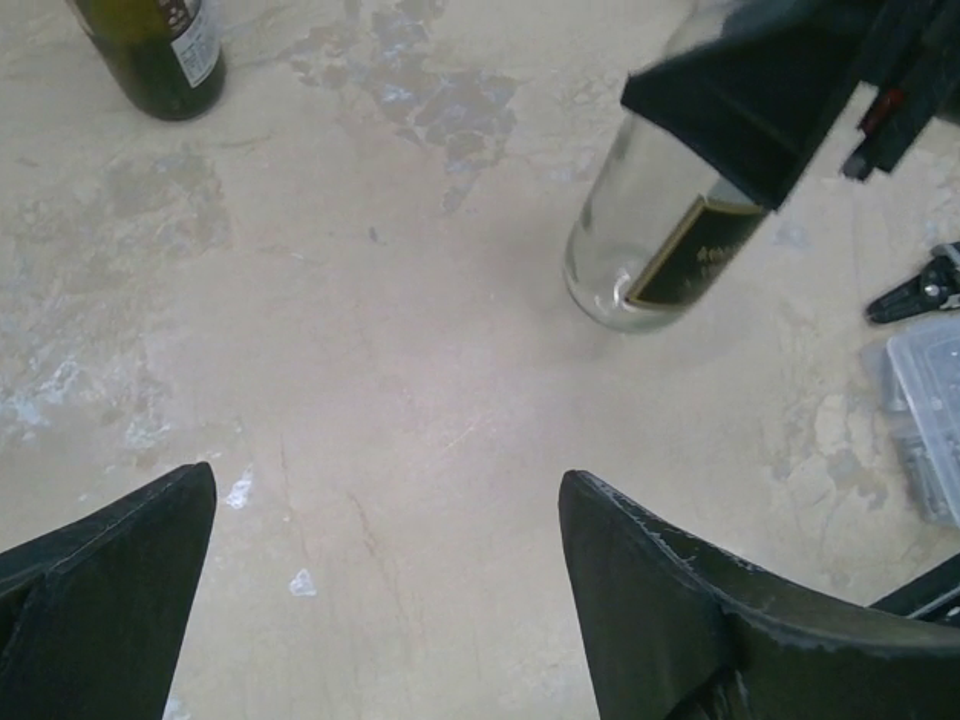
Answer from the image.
(1) How far do I need to slide sideways to line up with the bottle located at column 669, row 221? Reply in plain English.
Solution: Looks like 12.3 cm to the right.
(2) How much does the wrist need to advance for the fingertips to be even with the bottle located at column 669, row 221? Reply in plain English.
Solution: Around 17.3 cm to go.
